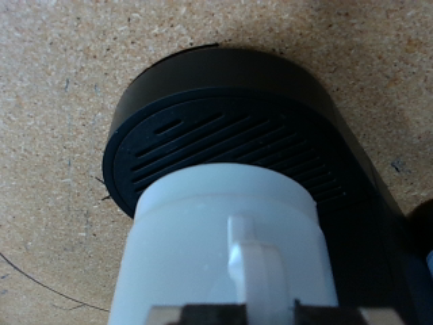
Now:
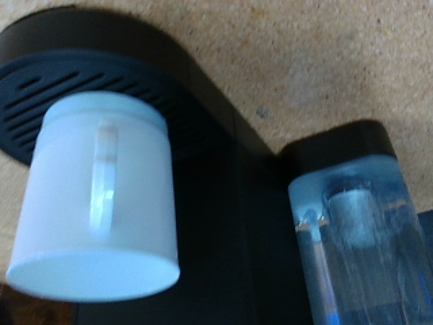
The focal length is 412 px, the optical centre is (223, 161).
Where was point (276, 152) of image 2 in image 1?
[407, 213]
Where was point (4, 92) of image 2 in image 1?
[140, 137]
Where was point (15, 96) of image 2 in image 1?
[150, 142]
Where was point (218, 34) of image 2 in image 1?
[365, 71]
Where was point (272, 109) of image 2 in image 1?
[411, 160]
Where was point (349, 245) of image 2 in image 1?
out of view
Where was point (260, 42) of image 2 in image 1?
[411, 79]
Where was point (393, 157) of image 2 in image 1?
out of view
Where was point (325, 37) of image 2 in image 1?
out of view
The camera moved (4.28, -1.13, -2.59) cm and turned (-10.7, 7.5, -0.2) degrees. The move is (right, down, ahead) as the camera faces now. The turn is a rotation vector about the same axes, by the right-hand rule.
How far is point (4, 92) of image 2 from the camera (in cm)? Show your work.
Match in image 1: (140, 137)
Lens distortion: small
Corrected for the turn = (140, 137) rotated by (10.7, -7.5, 0.2) degrees = (79, 55)
Shift in x = 79 - 4 = 75 px
Pixels from centre = 79 - 223 = -144 px
Depth = (focal length * move right - pixels from centre * move ahead) / shift = (412 * 4.28 - (-144) * (-2.59)) / 75 = (1763.36 - 372.96) / 75 = 1390.4 / 75 = 18.5 cm
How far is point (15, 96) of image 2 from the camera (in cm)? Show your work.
Match in image 1: (150, 142)
Lens distortion: small
Corrected for the turn = (150, 142) rotated by (10.7, -7.5, 0.2) degrees = (90, 61)
Shift in x = 90 - 15 = 75 px
Pixels from centre = 90 - 223 = -133 px
Depth = (focal length * move right - pixels from centre * move ahead) / shift = (412 * 4.28 - (-133) * (-2.59)) / 75 = (1763.36 - 344.47) / 75 = 1418.89 / 75 = 18.9 cm
